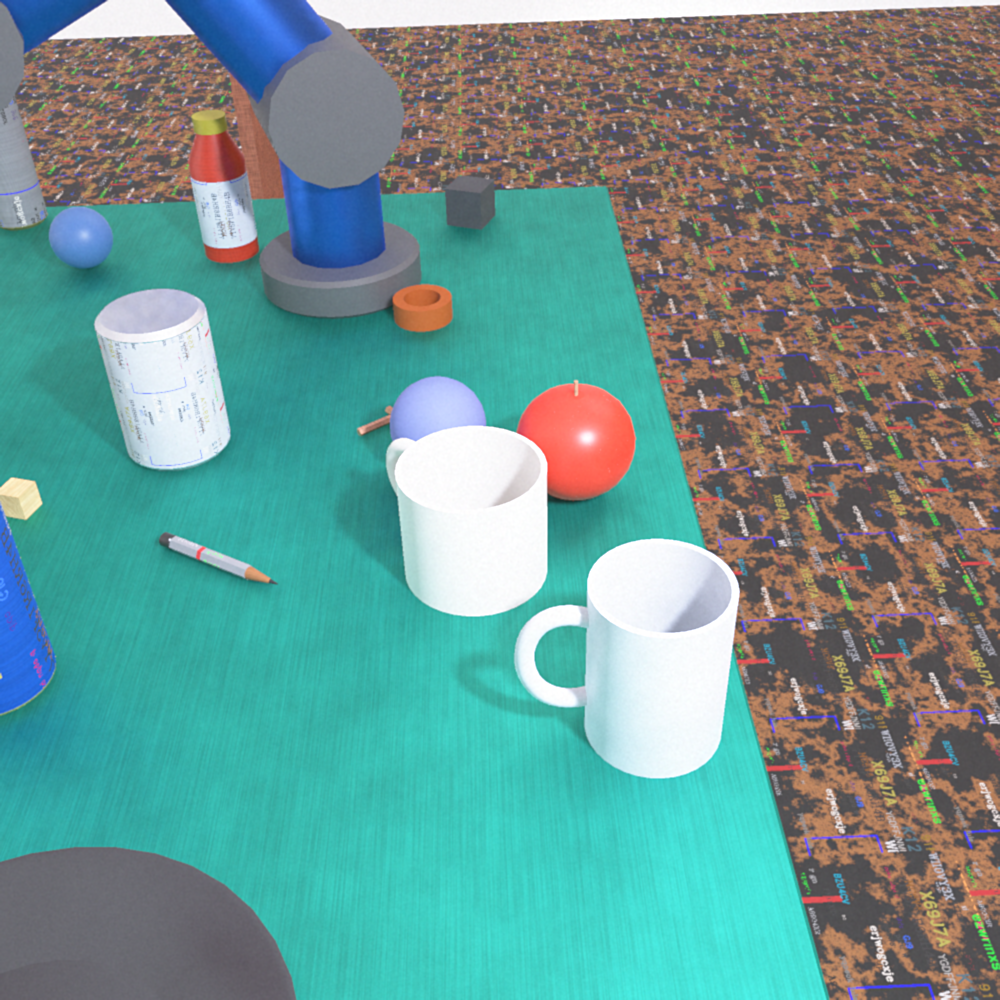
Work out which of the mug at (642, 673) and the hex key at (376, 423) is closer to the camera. The mug.
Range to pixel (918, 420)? 240.7 centimetres.
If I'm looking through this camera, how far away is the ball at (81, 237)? 106.3 centimetres.
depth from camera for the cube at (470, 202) 113.6 centimetres.
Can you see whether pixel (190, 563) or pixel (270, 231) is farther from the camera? Pixel (270, 231).
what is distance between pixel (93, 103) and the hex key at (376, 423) 394.3 centimetres.
